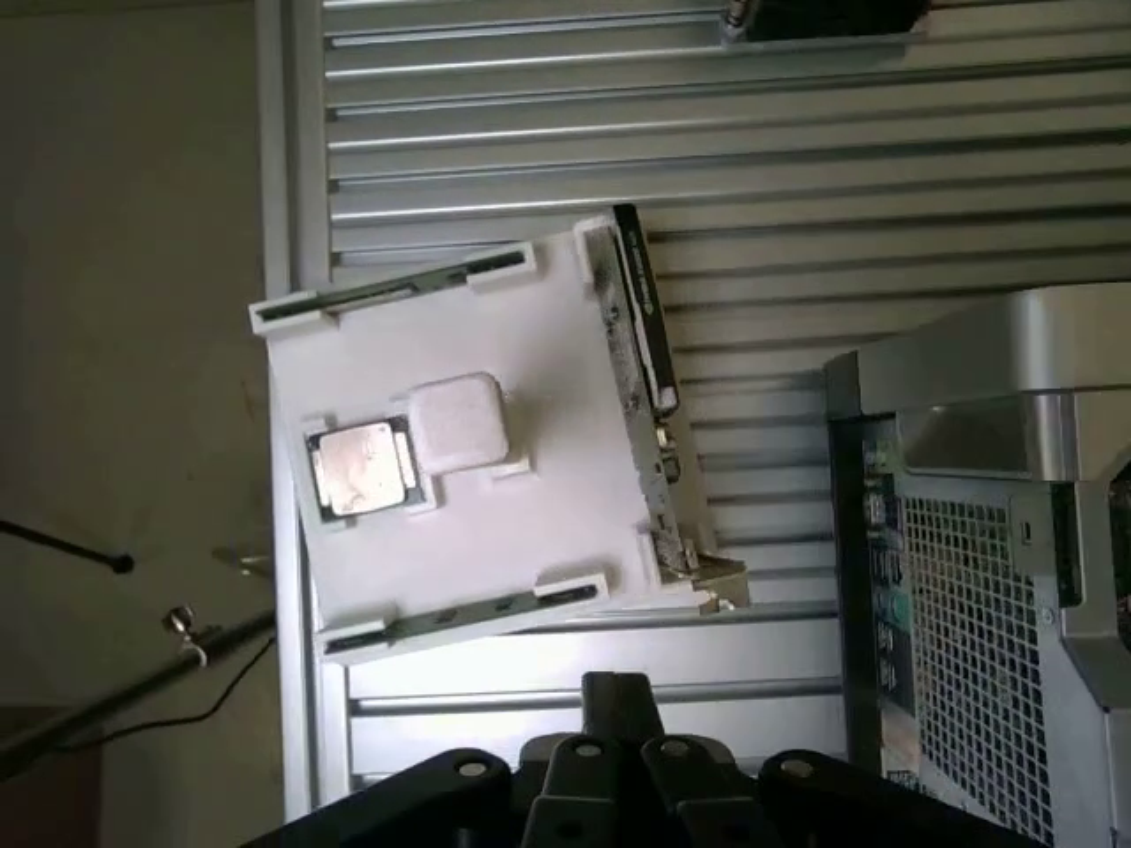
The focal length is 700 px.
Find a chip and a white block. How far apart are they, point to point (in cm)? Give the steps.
Chip: at (363, 470), depth ≈ 34.8 cm
White block: at (458, 423), depth ≈ 21.7 cm
Difference across the image ≈ 7.1 cm
Depth difference = 34.8 − 21.7 = 13.1 cm
Distance = √(difference across the image² + depth difference²) = √(7.1² + 13.1²) = 14.9 cm
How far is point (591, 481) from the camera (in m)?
0.358
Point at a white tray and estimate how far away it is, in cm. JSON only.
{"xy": [529, 530], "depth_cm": 35.8}
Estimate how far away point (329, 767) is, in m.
0.365
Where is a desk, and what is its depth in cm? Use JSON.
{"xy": [529, 126], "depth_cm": 37.6}
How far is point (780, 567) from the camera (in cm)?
36.2
